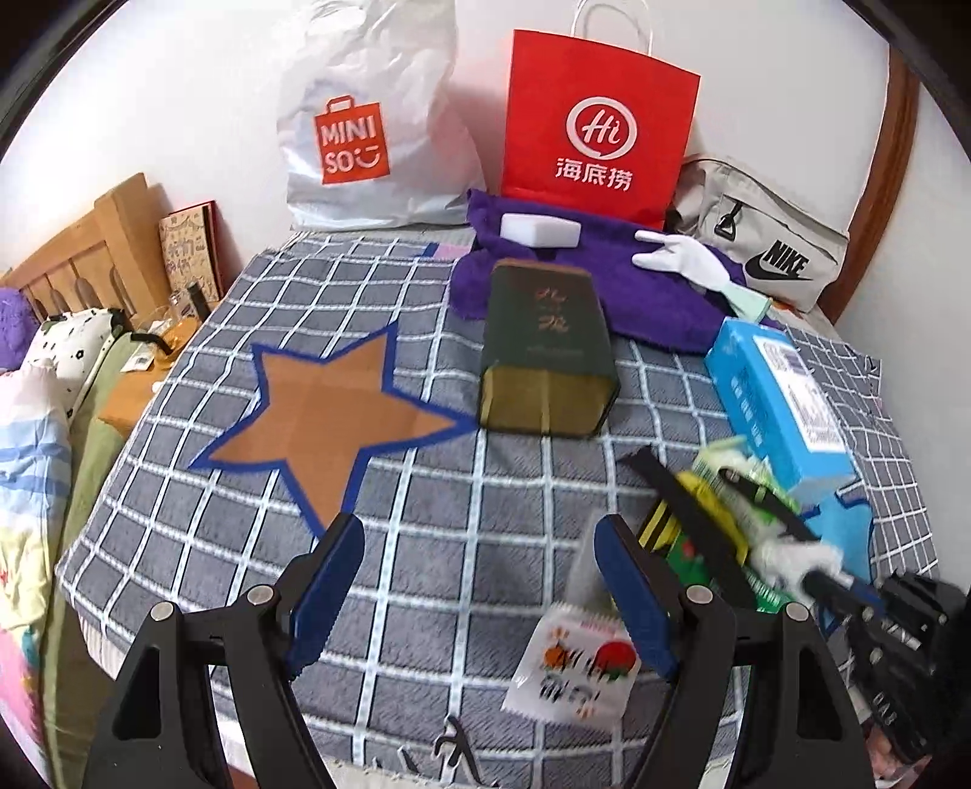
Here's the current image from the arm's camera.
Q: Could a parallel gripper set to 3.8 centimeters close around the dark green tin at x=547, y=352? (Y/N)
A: N
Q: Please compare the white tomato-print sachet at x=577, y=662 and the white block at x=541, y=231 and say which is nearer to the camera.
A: The white tomato-print sachet, it seems.
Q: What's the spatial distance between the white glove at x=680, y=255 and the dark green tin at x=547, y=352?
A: Straight line: 29.4 centimeters.
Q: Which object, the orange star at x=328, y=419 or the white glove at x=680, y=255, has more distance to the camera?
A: My answer is the white glove.
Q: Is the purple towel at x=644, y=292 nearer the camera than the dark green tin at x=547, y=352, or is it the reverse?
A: The dark green tin is closest.
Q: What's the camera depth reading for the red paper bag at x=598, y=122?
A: Roughly 31.7 centimeters.
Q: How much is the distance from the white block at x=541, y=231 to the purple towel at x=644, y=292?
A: Roughly 12.7 centimeters.
